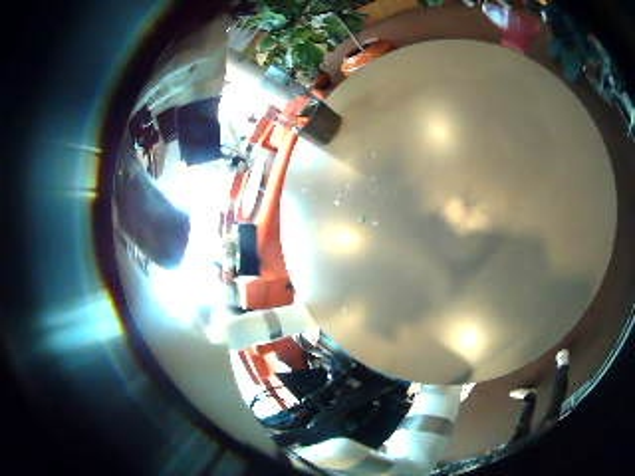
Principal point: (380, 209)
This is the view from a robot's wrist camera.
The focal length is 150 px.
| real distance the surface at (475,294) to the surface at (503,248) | 73 millimeters |
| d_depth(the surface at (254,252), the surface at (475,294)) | 638 millimeters |
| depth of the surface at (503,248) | 162 millimeters |
